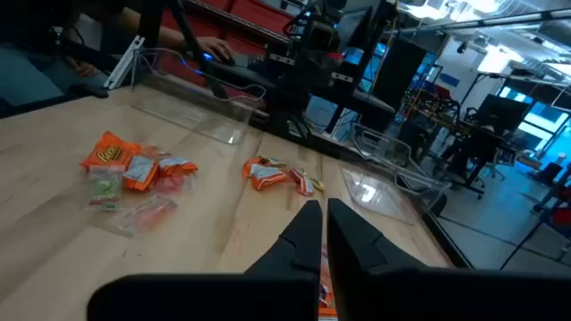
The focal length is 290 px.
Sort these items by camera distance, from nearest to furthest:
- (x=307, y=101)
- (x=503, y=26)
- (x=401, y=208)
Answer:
1. (x=401, y=208)
2. (x=307, y=101)
3. (x=503, y=26)

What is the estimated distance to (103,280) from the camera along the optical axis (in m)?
0.242

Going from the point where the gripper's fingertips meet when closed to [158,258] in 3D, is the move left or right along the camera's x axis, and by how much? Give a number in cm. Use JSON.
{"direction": "left", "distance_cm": 13.7}

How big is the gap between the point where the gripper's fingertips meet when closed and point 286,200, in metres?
0.376

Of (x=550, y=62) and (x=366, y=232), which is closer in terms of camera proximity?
(x=366, y=232)

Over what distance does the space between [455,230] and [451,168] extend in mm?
2009

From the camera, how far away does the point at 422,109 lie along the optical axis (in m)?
5.062

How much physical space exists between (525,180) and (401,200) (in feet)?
17.225

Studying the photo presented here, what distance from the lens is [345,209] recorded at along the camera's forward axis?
94 millimetres

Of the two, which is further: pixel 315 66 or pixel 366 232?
pixel 315 66

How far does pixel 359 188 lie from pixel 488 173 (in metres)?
5.283

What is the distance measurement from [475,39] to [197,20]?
15.521 ft

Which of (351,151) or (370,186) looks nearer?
(370,186)

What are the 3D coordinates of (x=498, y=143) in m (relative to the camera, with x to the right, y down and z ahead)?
(3.005, -0.273, 4.092)

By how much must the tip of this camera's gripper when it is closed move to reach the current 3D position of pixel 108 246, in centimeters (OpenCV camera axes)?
(-18.1, 6.2, 16.4)

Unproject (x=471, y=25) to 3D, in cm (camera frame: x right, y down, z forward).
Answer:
(289.5, -215.5, 451.2)

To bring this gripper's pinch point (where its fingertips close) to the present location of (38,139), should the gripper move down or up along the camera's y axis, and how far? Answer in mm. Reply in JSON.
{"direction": "up", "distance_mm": 48}

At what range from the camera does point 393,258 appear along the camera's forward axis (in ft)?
0.206

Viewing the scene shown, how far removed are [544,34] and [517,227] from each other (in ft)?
9.678

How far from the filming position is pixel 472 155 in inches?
175.04

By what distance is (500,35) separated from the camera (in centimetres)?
474.5

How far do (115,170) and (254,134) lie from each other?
0.387 m

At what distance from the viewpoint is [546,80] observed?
455.5 cm

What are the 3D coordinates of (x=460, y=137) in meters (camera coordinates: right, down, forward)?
(2.723, -0.385, 4.524)

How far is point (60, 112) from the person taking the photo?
453 millimetres

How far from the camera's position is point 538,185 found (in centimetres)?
443.9

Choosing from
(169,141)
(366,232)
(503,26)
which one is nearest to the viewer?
(366,232)
